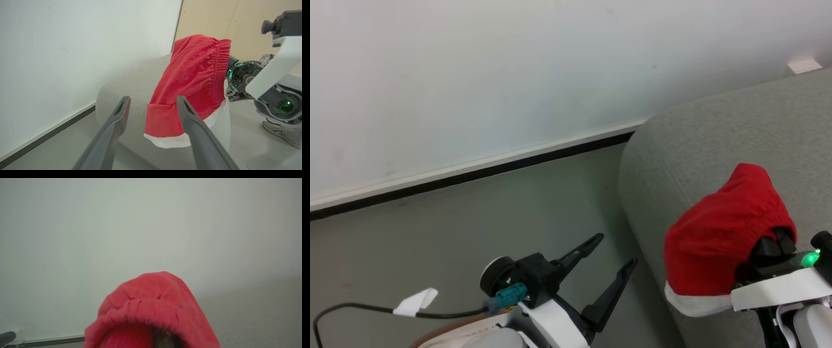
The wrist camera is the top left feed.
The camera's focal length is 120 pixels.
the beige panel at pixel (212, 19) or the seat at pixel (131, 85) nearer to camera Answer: seat
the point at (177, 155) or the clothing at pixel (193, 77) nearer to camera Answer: clothing at pixel (193, 77)
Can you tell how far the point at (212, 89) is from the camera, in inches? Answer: 7.0
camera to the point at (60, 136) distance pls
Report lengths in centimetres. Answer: 61.5
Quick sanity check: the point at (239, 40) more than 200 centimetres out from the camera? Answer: no
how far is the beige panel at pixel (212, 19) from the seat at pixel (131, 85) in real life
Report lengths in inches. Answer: 51.1
